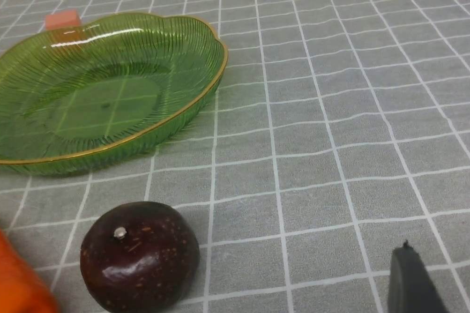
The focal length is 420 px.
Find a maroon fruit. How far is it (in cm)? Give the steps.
Pixel: (139, 257)
Opposite edges: (110, 209), (168, 308)
Size in pixels = √((168 − 110)² + (308 − 209)²) = 115 px
Real size ≈ 6.4 cm
Distance = focal length × real size / size in pixels = 420 × 6.4 / 115 = 23.4 cm
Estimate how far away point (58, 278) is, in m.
0.275
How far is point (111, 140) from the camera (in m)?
0.380
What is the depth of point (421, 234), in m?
0.274
